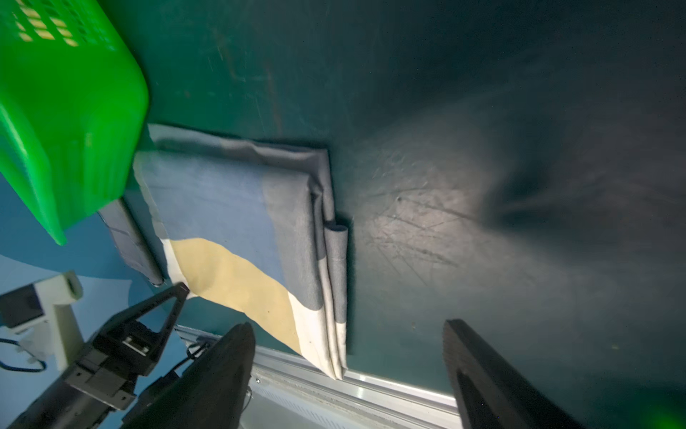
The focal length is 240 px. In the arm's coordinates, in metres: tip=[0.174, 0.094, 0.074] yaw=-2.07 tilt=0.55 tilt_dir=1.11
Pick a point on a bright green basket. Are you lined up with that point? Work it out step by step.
Bright green basket: at (72, 82)
Where the gripper would land: (403, 246)
Offset right in the image ≈ -0.242 m
Offset up in the image ≈ 0.083 m
Image right, in the arm's axes = (cos(yaw), sin(yaw)) = (cos(-2.07), sin(-2.07)) = (-0.479, -0.878)
Image up, in the arm's axes = (-sin(yaw), cos(yaw)) = (0.878, -0.479)
Move = offset right * image right + offset up * image up = -0.242 * (-0.479, -0.878) + 0.083 * (0.878, -0.479) = (0.189, 0.173) m
Target = tip + move = (0.174, 0.094) + (0.189, 0.173) = (0.363, 0.267) m
Length of the move = sqrt(0.189^2 + 0.173^2) = 0.256 m
Lined up (within 0.02 m)? 0.256 >= 0.02, so no
